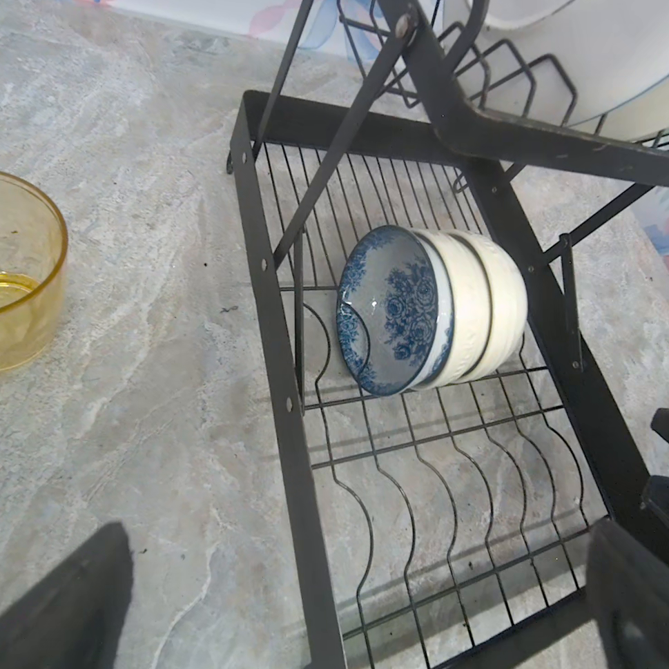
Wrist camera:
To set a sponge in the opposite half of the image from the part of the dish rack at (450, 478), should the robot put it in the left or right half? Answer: left
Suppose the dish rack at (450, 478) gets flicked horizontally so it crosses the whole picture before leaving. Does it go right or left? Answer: left
